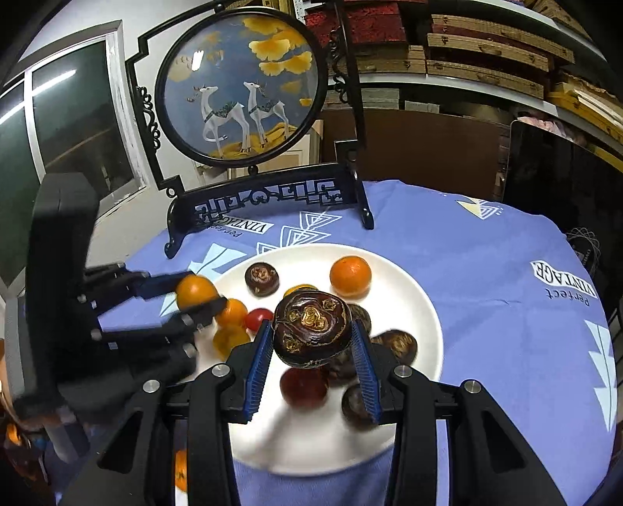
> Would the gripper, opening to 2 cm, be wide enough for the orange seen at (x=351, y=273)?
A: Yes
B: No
B
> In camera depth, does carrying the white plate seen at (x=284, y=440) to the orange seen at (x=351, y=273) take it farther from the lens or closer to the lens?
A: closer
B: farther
B
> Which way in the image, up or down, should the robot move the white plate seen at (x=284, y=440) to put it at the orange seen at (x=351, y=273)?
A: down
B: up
B
